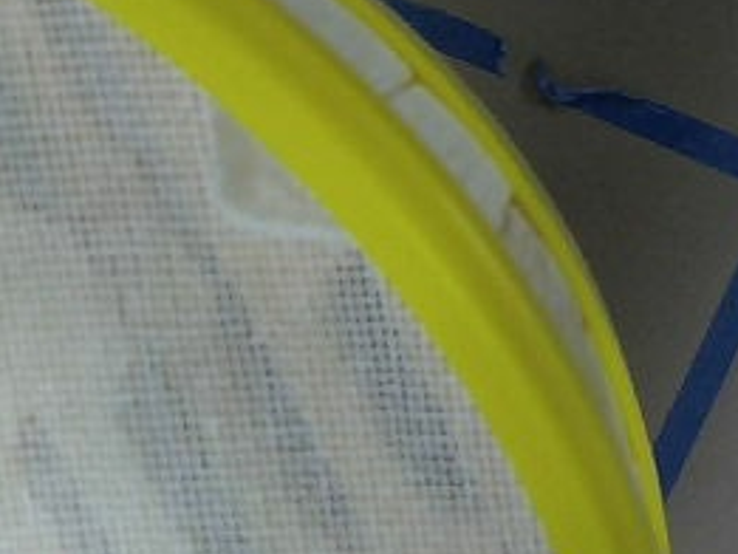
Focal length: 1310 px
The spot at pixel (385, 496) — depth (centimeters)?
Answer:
15.0 cm
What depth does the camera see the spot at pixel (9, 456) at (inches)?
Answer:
6.3 in
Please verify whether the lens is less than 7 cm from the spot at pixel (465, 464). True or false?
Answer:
false
